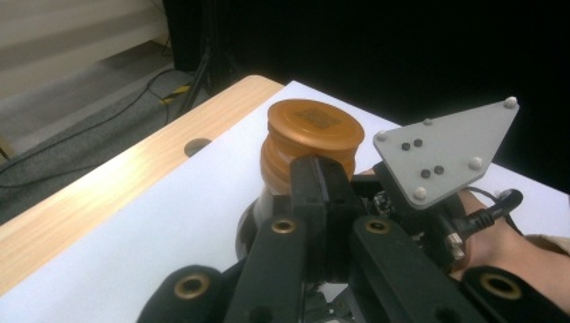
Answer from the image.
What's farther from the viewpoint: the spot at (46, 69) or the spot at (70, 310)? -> the spot at (46, 69)
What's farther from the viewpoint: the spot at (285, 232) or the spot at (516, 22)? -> the spot at (516, 22)
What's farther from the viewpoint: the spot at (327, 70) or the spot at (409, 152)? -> the spot at (327, 70)
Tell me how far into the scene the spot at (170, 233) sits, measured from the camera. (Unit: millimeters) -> 337 millimetres
